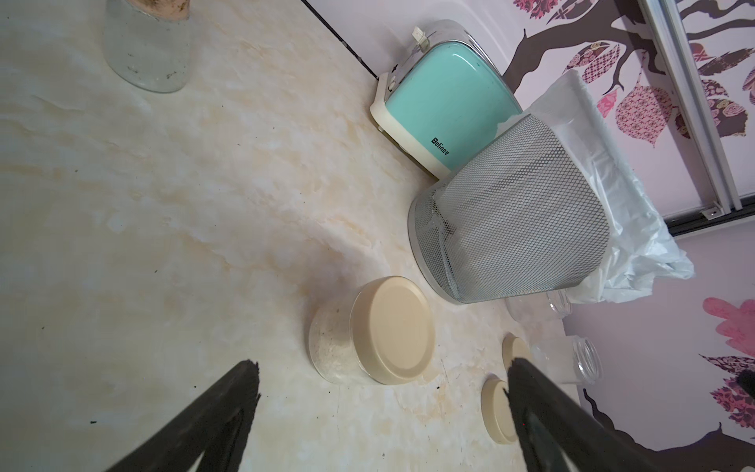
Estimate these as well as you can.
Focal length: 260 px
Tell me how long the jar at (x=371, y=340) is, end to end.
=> Approximately 0.125 metres
